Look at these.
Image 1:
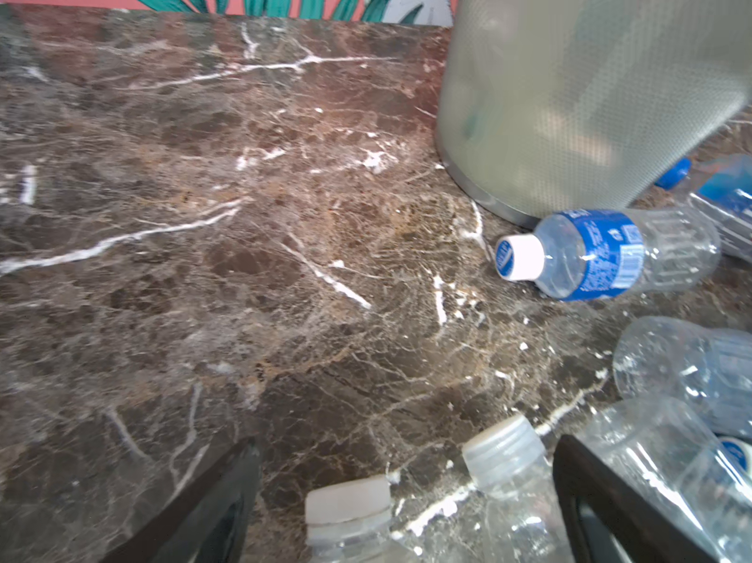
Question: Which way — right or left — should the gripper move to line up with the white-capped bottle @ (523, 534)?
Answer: Right.

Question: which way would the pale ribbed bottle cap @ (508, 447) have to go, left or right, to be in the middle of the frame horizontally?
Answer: Left.

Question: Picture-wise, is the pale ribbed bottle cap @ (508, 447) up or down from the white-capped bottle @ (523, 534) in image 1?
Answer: Up.

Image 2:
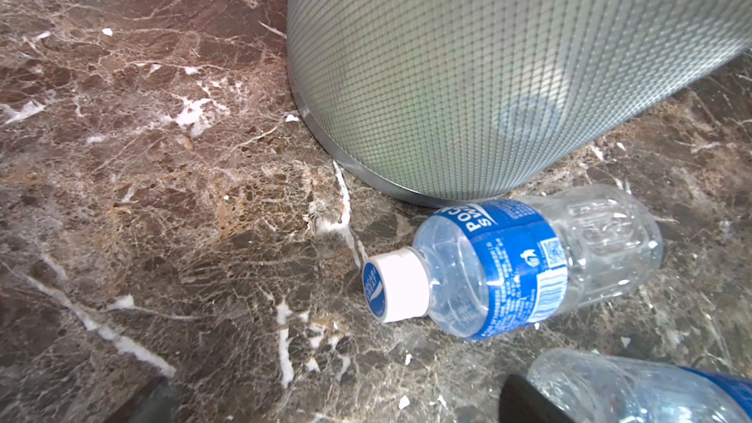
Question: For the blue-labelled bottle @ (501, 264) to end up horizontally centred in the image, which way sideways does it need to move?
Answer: Left.

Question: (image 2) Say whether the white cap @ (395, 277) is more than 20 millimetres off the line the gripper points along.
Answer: Yep.

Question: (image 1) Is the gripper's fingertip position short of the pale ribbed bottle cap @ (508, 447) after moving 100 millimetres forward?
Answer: Nope.

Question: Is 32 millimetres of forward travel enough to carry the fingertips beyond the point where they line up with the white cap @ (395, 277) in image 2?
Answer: Nope.

